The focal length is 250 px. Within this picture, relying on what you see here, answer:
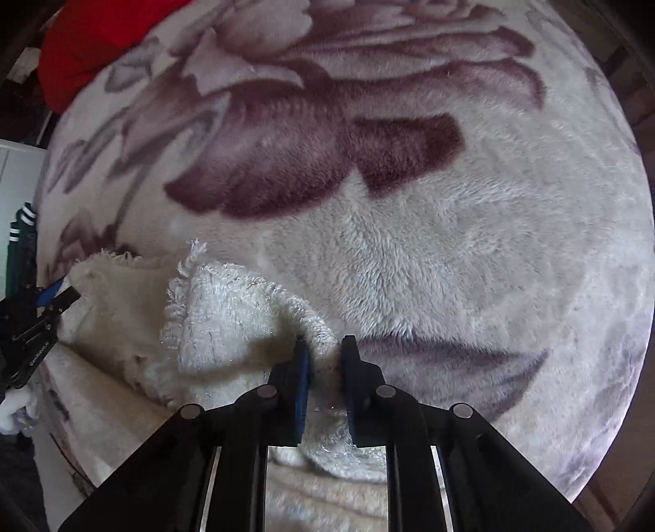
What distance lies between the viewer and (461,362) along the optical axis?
0.300 ft

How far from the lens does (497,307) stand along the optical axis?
0.088 metres

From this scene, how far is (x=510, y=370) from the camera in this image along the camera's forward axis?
0.086 meters

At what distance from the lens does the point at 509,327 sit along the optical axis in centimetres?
8.6

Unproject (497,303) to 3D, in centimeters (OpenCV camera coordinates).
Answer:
(7.4, 1.1, 8.8)

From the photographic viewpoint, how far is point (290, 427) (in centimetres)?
6.4

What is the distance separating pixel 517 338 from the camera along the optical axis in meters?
0.085

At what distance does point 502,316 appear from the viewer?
0.284ft

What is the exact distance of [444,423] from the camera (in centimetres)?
6.0

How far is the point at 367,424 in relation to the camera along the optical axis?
0.218 feet
